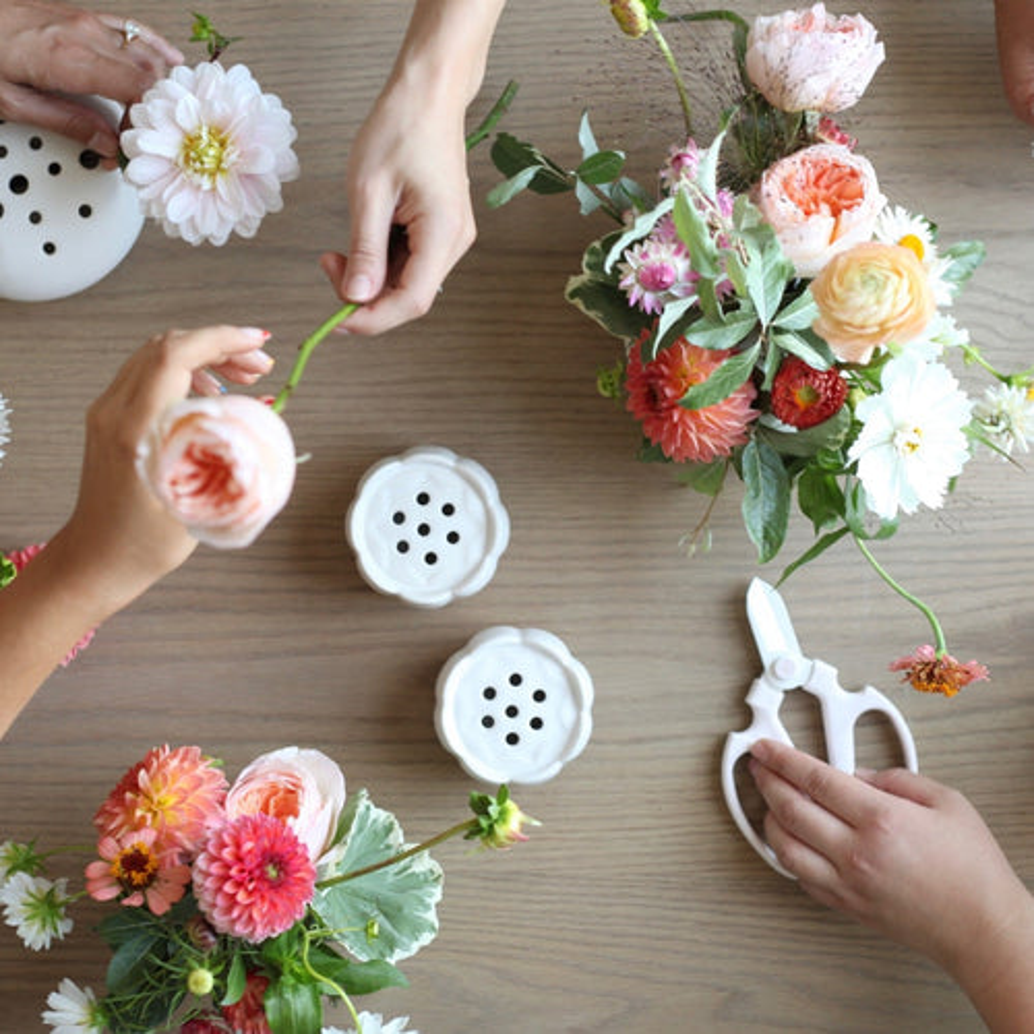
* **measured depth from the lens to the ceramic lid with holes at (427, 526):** 38.9 in.
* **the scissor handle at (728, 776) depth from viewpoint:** 39.1 in.
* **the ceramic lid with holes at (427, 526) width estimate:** 3.6 in.
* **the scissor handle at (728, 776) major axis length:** 4.3 in.
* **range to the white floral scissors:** 39.2 in.
